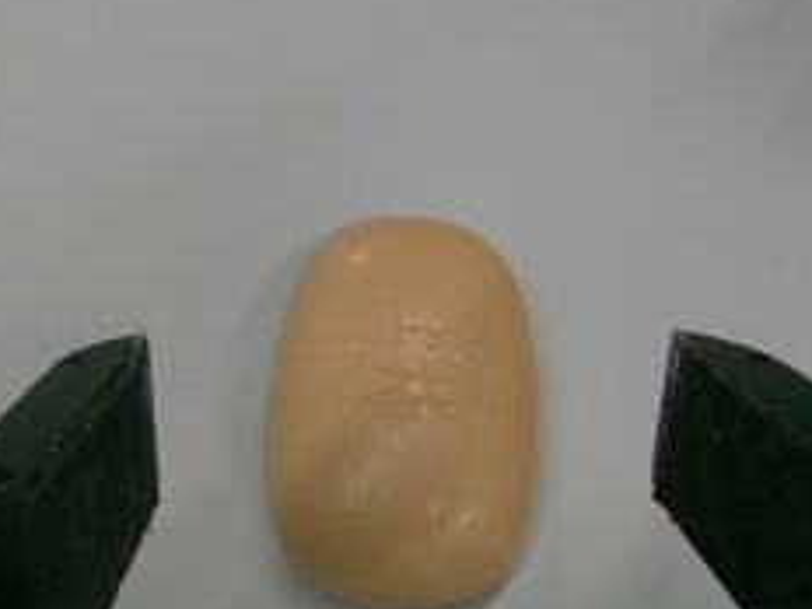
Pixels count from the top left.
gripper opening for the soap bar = 2.2 inches
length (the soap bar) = 3.4 inches
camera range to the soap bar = 6.3 inches
